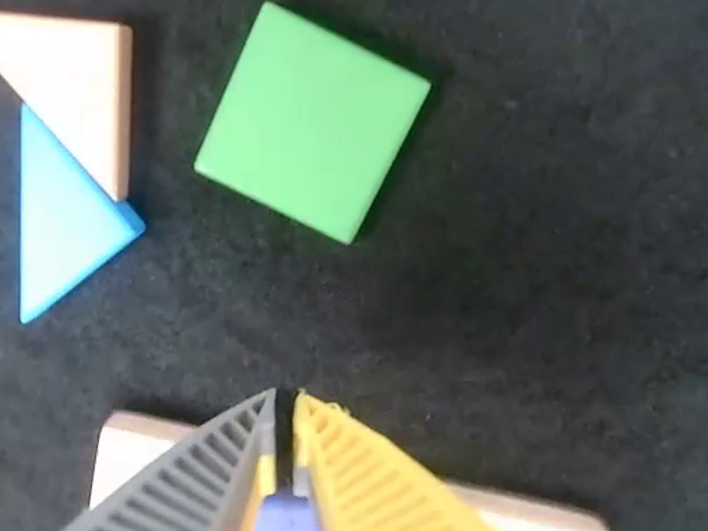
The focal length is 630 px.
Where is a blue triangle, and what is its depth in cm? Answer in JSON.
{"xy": [60, 228], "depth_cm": 11.8}
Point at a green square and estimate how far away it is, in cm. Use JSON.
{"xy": [312, 122], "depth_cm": 10.8}
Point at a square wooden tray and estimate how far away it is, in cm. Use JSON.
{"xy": [137, 440], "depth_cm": 13.2}
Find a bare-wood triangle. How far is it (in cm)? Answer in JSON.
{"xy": [69, 73], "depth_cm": 10.6}
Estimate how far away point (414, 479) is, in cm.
9.2
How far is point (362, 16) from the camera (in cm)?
10.1
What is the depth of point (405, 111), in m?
0.106
